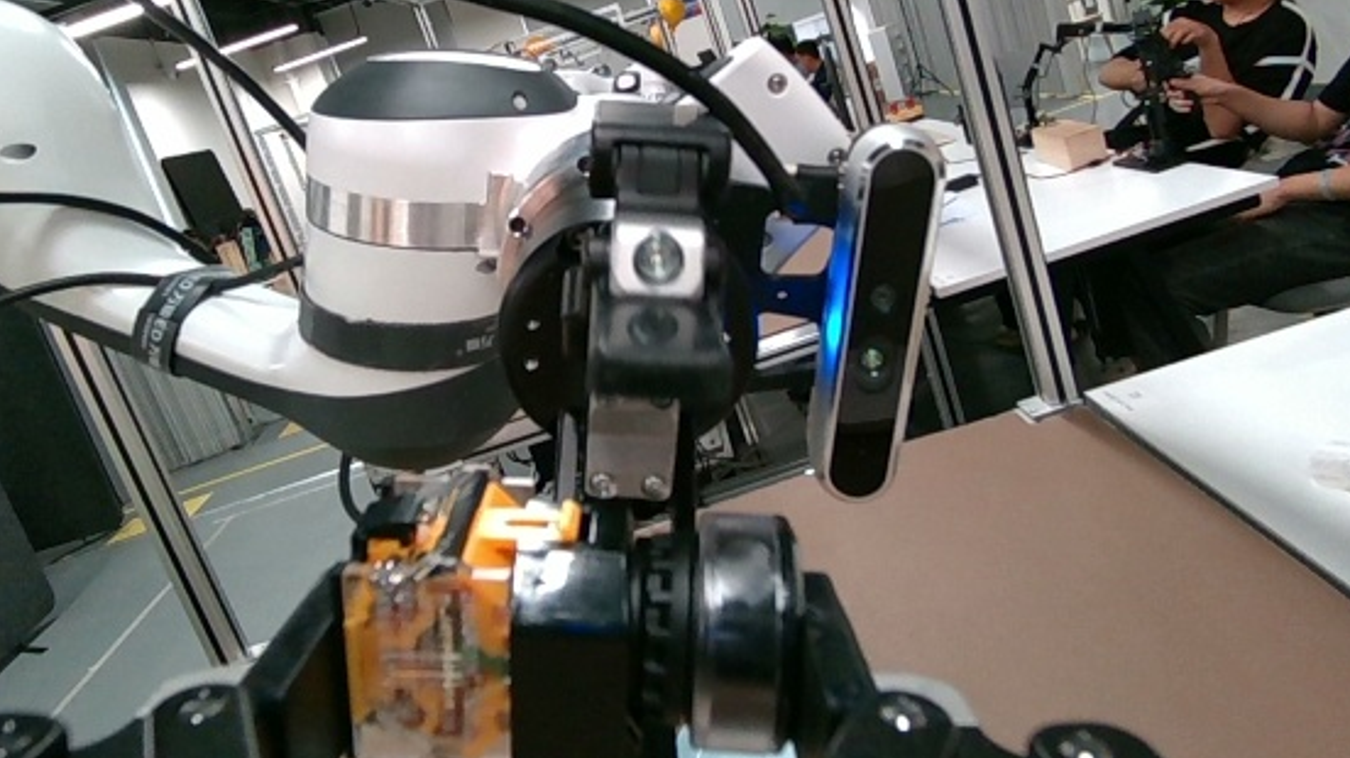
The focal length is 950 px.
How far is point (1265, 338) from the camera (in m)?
1.203
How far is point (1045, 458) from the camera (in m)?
1.103
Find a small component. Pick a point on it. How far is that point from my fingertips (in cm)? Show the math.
Where the fingertips would meet: pixel (584, 615), depth: about 16.4 cm
Small component: pixel (426, 585), depth: about 13.0 cm
Ahead = object depth - fingertip depth = 13.0 - 16.4 = -3.4 cm
Right of the fingertips: about -2.0 cm
Down from the fingertips: about -1.6 cm
Distance = sqrt(ahead^2 + right^2 + down^2) = sqrt((-3.4)^2 + (-2.0)^2 + (-1.6)^2) = 4.3 cm
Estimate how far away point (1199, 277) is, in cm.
204.1
